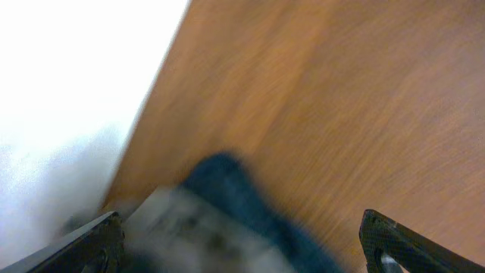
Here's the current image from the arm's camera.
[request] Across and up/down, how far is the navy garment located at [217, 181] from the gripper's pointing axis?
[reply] Move 0.8 inches left and 2.3 inches down.
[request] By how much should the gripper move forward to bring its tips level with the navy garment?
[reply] The navy garment: 4.2 inches.
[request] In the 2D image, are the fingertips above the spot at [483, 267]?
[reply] Yes.
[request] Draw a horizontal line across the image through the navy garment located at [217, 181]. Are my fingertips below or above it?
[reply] The fingertips appear below the navy garment located at [217, 181] in the image.
